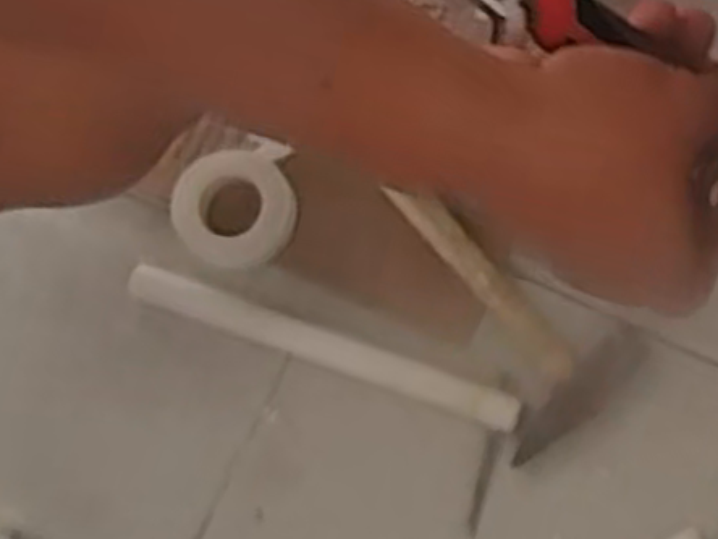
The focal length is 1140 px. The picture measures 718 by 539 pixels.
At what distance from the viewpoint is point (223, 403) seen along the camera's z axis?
2.285ft

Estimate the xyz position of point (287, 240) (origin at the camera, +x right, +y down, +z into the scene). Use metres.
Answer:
(-0.039, -0.018, 0.690)

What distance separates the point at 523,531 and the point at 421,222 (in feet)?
0.606

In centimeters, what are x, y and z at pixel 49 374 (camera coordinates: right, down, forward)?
(-17.3, 5.9, 71.5)

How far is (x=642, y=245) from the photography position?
0.317 m

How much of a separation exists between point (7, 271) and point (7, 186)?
0.198m

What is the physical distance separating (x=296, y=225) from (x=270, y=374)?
0.288 feet

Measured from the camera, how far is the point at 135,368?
2.320ft

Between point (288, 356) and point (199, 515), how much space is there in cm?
10.1

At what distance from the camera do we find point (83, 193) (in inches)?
21.19

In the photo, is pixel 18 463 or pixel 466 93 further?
pixel 18 463

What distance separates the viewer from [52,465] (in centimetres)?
71.1

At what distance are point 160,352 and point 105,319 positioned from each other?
1.47 inches

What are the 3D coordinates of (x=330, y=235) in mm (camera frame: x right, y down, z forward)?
(-14, -21, 692)

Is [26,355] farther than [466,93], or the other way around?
[26,355]

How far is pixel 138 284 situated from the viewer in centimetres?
69.9

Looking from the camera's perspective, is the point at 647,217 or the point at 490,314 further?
the point at 490,314

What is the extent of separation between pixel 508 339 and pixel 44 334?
27.1 cm

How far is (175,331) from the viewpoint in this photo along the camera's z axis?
0.706 m

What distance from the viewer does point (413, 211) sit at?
0.666 m

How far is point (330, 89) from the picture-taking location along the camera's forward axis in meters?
0.282
